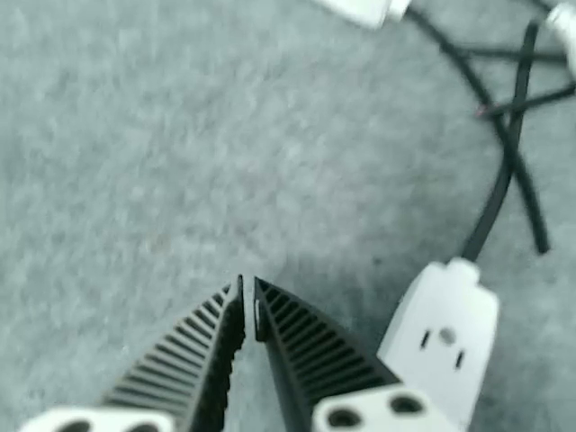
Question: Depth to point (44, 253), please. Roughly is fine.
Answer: ~16cm

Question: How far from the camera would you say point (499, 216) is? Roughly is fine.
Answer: ~17cm

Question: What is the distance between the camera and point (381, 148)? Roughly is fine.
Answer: ~17cm

